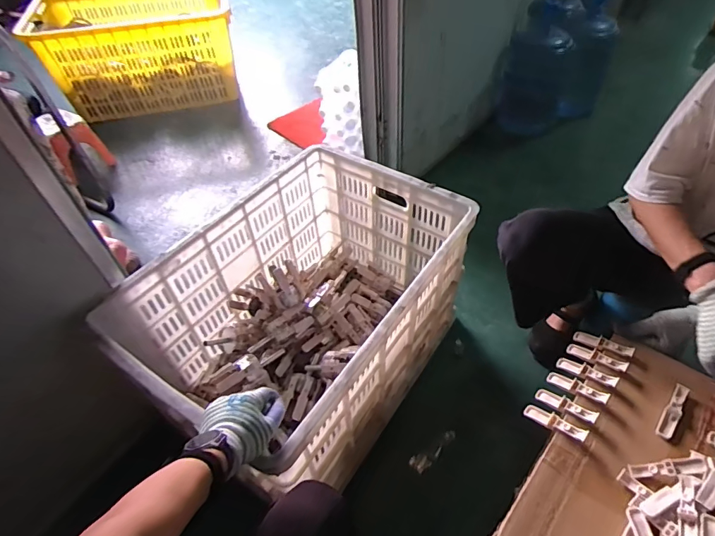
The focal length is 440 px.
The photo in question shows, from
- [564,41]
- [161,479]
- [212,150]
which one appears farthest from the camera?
[212,150]

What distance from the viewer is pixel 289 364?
1.144 meters

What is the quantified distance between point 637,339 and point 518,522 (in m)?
0.415

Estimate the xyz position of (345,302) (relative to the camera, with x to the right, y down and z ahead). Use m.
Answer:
(-0.029, 0.092, 1.159)

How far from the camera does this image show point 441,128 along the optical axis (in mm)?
1698

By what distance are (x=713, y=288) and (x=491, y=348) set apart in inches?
23.87

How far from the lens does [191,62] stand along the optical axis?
209.7 cm

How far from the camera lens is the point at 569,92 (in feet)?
5.897

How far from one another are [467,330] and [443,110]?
0.869 m

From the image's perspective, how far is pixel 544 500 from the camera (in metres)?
0.610

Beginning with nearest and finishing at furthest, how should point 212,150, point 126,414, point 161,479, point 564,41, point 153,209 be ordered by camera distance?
1. point 161,479
2. point 126,414
3. point 564,41
4. point 153,209
5. point 212,150

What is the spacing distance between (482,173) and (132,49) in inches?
61.57

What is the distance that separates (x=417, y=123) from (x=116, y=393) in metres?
1.194

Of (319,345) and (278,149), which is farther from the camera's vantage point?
(278,149)

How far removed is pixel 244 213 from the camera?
104.8cm

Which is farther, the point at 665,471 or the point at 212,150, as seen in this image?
the point at 212,150

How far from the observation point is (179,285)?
3.264 feet

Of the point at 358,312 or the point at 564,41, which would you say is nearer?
the point at 358,312

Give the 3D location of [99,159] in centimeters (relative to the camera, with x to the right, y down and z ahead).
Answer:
(-111.3, -47.1, 199.3)

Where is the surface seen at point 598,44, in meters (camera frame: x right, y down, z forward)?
(0.995, -0.923, 1.733)

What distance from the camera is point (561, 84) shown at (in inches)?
69.93

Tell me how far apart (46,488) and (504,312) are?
122.5cm

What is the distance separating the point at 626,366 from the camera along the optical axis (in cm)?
71.6
